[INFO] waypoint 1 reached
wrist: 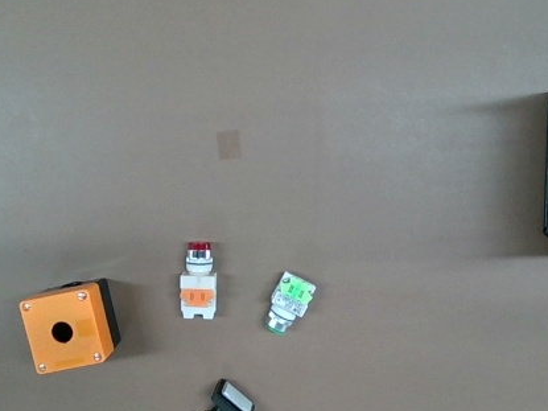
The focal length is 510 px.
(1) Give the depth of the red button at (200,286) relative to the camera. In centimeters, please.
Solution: 53.7 cm
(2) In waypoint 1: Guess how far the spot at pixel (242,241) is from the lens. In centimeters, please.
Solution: 56.4 cm
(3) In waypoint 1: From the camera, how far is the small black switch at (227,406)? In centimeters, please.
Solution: 54.0 cm
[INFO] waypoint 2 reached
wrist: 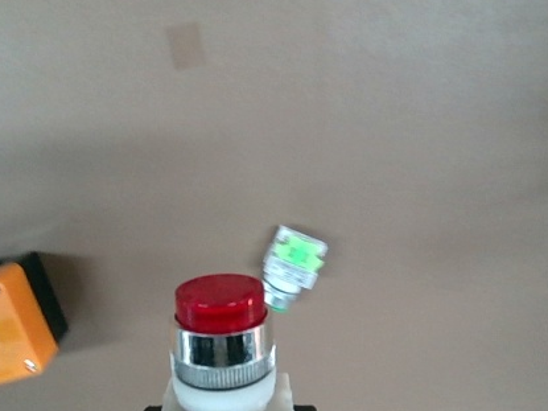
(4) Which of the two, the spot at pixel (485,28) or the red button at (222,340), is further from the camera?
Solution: the spot at pixel (485,28)
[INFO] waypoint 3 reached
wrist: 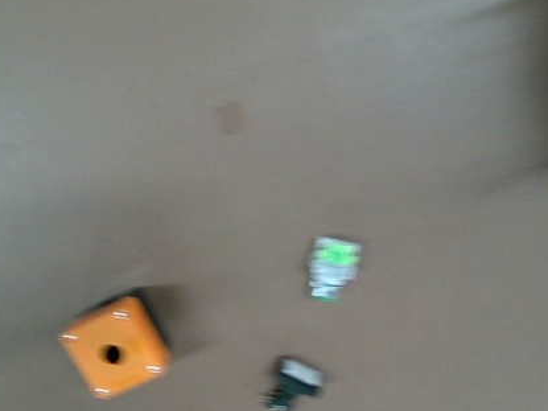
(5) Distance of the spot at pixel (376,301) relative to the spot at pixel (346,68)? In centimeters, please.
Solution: 24.7 cm
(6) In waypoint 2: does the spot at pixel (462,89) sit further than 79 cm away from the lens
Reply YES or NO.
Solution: NO
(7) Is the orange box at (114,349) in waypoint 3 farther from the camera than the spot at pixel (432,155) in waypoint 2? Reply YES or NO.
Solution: YES
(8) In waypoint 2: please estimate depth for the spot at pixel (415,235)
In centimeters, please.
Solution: 41.7 cm
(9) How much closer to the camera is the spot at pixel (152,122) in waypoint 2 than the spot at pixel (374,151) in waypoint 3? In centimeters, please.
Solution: 14.0 cm
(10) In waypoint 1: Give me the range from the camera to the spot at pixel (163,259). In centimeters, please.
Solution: 56.3 cm
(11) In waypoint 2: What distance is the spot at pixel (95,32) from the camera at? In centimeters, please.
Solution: 36.9 cm
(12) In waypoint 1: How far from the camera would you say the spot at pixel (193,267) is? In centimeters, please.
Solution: 53.9 cm
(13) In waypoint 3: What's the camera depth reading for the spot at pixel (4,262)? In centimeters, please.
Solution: 52.7 cm
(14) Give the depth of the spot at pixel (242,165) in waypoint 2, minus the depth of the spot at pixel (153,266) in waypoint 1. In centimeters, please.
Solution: -16.6 cm
